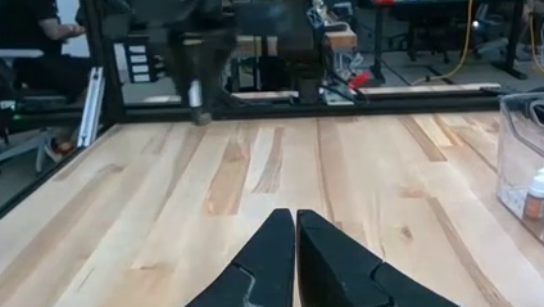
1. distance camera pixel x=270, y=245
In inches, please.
3.3 inches
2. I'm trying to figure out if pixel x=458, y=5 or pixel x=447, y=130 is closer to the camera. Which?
pixel x=447, y=130
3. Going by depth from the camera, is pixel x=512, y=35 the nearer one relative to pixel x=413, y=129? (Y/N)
N
